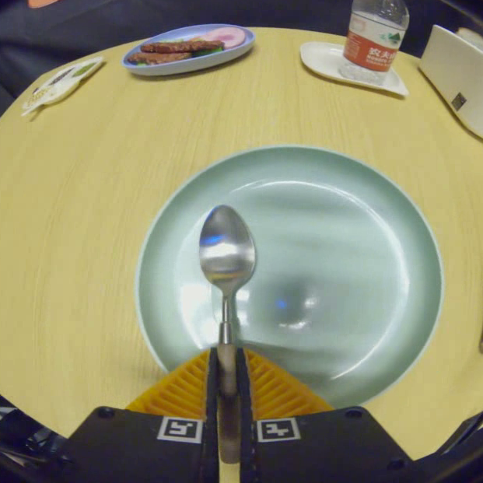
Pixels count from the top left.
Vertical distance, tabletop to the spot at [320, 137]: 0.000 meters
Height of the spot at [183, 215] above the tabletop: 0.018 meters
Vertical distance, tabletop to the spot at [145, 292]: 0.023 meters
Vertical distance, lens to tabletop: 0.170 meters
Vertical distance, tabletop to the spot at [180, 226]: 0.017 meters
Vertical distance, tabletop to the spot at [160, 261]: 0.018 meters
